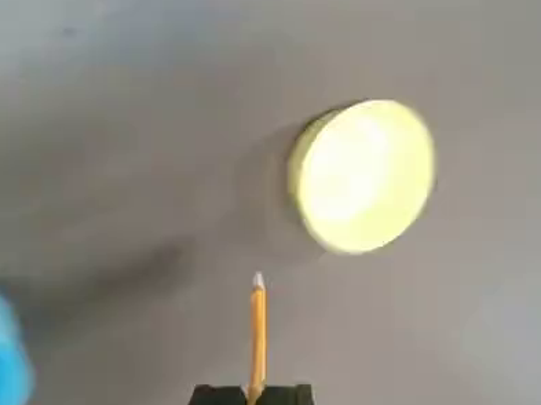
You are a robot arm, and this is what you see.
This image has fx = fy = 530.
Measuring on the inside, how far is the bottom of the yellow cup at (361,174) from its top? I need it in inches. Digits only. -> 1.5
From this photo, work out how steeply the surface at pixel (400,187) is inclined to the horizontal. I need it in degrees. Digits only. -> 60
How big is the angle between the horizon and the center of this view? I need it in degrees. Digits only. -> 62
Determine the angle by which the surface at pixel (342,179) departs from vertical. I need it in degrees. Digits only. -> 88
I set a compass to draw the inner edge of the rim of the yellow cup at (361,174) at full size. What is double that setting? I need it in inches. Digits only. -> 4.4
